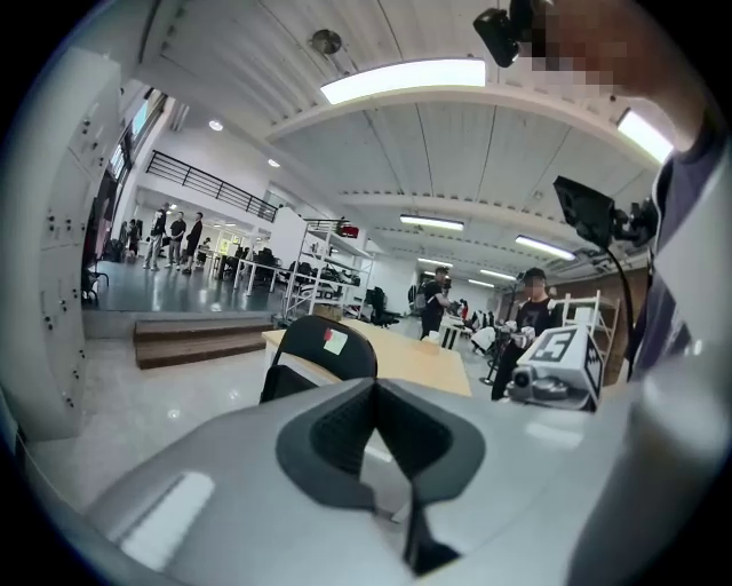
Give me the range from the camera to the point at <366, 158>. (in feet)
6.9 feet
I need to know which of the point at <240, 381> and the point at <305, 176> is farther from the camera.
the point at <305, 176>
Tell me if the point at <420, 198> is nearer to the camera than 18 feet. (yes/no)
yes
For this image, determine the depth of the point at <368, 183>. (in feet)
9.1 feet
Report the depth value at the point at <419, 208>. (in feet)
9.5 feet
